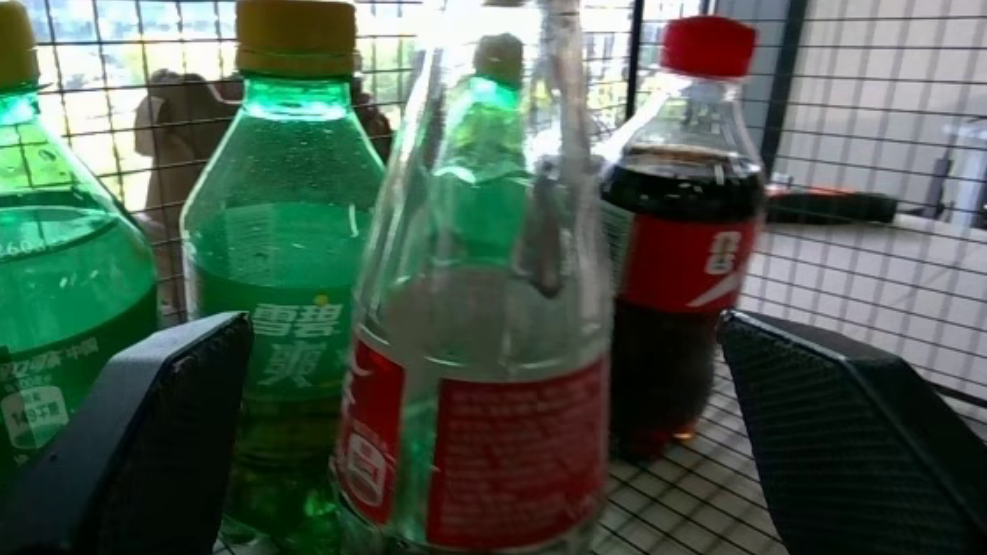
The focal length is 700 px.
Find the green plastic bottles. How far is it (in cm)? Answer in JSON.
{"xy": [278, 266], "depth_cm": 16.9}
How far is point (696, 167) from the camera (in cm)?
23.1
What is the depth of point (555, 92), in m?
0.114
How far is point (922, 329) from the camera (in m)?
0.393
